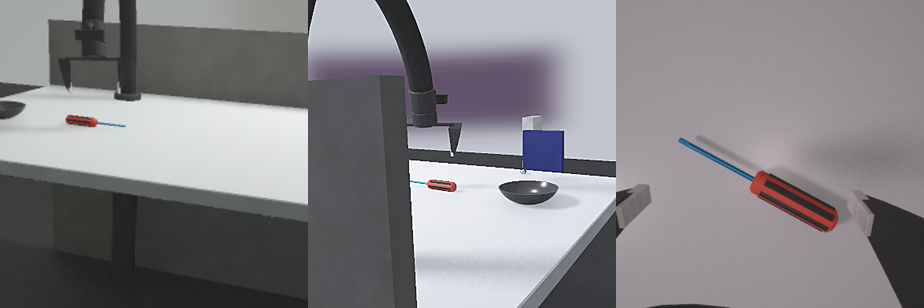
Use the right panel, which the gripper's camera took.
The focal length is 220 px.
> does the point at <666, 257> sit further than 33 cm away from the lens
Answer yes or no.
no
